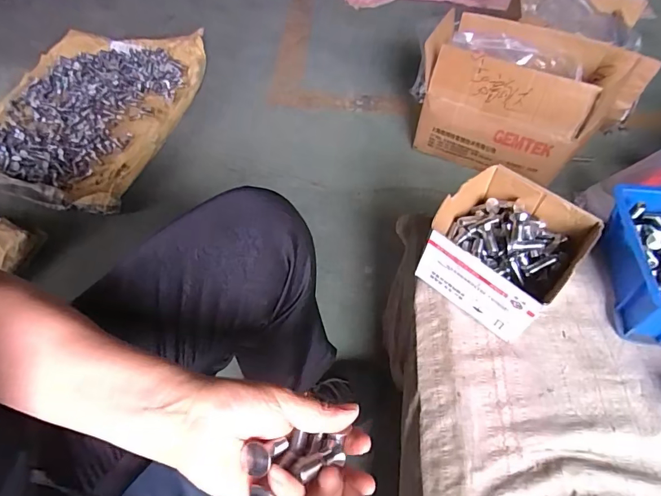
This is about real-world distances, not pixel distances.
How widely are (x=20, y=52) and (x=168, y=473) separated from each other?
5.853 feet

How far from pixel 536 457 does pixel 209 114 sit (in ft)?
3.642

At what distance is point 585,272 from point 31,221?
1.034m

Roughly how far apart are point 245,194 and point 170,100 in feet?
3.306

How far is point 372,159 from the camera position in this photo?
110.0cm

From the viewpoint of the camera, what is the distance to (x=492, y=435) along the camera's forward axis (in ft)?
1.303

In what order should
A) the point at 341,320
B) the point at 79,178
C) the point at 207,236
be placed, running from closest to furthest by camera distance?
the point at 207,236 → the point at 341,320 → the point at 79,178

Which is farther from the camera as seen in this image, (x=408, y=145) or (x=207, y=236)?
(x=408, y=145)

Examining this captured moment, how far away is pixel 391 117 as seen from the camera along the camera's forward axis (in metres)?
1.228

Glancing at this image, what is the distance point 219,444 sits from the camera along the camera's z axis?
251mm

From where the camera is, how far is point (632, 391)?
0.429 metres

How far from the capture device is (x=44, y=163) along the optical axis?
40.67 inches

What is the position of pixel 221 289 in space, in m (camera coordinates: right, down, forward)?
(-0.099, 0.038, 0.382)

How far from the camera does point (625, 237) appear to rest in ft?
1.630

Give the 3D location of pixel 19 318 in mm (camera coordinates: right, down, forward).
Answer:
(-203, 46, 272)

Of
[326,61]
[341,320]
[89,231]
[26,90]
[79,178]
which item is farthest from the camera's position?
[326,61]

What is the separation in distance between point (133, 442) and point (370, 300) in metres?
0.604

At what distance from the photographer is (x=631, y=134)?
51.36 inches

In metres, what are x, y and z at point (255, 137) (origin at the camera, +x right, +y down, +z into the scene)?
(-0.197, -0.291, 1.115)

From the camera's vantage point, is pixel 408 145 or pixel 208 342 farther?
pixel 408 145

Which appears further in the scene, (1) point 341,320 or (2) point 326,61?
(2) point 326,61

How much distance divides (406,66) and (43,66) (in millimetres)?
1166

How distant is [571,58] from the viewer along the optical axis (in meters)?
1.049
